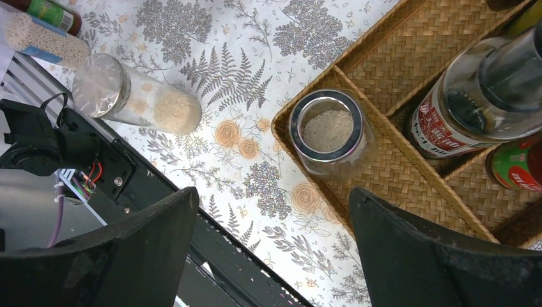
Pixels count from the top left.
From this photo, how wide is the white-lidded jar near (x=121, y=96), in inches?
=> 2.3 in
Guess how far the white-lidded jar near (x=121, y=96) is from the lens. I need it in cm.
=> 28.1 cm
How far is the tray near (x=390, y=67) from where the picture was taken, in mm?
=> 343 mm
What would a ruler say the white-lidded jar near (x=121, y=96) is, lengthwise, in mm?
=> 160 mm
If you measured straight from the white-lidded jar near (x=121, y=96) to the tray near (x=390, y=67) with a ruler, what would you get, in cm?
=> 31.2 cm
